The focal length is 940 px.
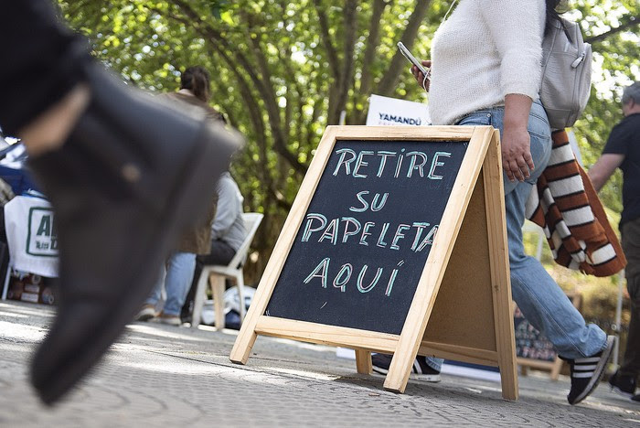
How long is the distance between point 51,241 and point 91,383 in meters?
7.55

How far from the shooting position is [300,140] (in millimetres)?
18734

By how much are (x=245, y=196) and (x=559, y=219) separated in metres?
16.4

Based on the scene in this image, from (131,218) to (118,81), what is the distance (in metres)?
0.30

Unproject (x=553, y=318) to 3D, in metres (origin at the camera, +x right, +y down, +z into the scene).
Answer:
(1.05, 0.47, 4.19)

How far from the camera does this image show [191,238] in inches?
336

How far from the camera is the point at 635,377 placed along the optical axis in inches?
254

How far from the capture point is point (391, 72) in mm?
11281

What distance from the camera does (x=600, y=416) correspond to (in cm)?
417

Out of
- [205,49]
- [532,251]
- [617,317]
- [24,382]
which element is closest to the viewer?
[24,382]

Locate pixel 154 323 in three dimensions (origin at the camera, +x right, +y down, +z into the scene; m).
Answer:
(-1.54, 1.01, 8.68)

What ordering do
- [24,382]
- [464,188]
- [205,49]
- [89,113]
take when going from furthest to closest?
[205,49]
[464,188]
[24,382]
[89,113]

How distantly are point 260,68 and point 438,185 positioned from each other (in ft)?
38.0

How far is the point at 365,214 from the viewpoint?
3938 millimetres

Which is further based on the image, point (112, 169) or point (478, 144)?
point (478, 144)

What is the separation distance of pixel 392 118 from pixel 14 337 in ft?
14.7

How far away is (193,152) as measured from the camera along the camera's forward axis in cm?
185

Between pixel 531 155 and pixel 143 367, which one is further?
pixel 531 155

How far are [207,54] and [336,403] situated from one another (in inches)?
590

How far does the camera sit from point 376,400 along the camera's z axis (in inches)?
124

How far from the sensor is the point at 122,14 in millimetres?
13500

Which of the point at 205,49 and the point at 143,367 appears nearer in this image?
the point at 143,367

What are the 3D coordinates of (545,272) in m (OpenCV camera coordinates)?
(1.03, 0.27, 4.27)
